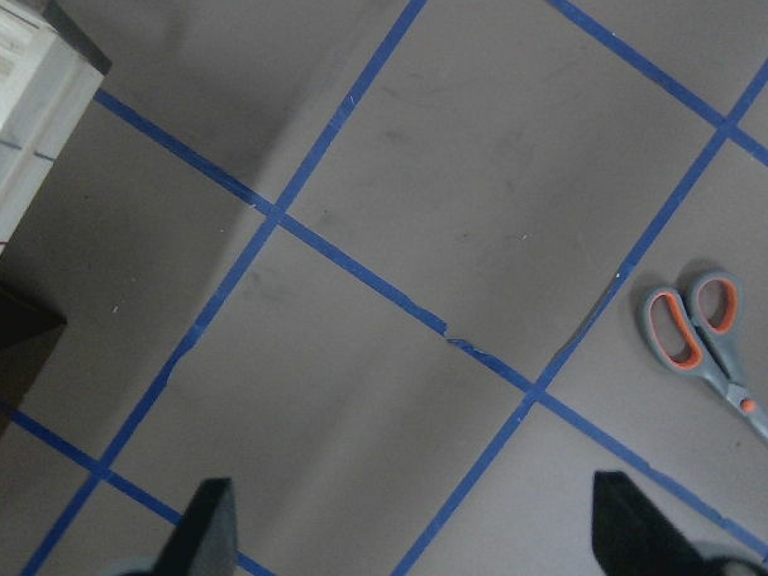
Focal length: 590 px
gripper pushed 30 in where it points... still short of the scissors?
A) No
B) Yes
A)

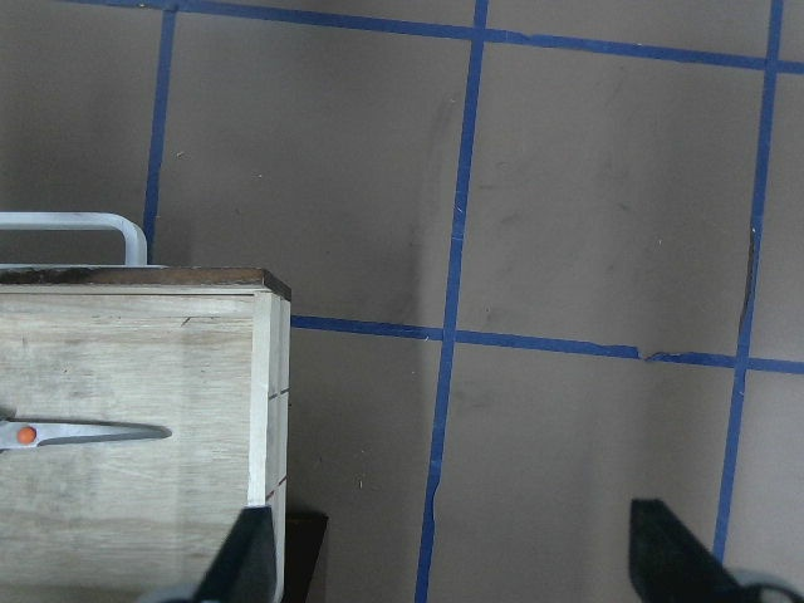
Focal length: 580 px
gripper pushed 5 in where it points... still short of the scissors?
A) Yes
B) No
A)

